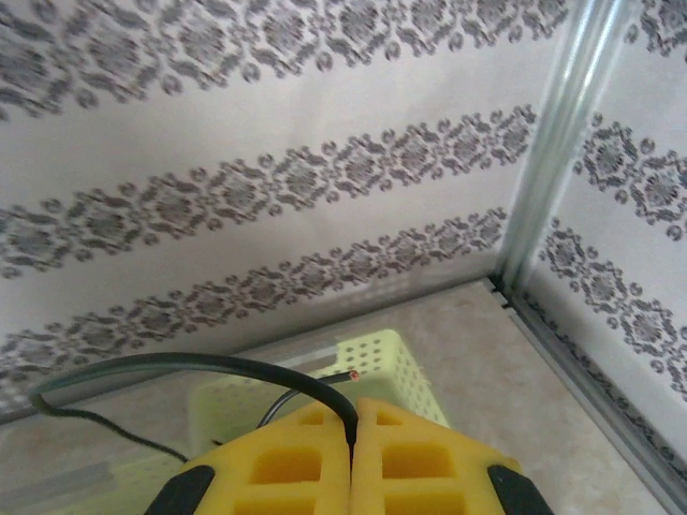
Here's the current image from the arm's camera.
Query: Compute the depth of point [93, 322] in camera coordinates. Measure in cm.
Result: 42.9 centimetres or so.
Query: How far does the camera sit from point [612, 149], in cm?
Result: Point [612, 149] sits about 41.0 centimetres away.
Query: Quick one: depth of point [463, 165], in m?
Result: 0.461 metres or so.
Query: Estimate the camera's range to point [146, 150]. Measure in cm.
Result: It's roughly 33.8 centimetres from the lens.
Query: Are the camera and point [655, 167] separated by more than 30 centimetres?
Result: yep
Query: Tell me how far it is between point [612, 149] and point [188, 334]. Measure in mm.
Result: 489 millimetres or so.
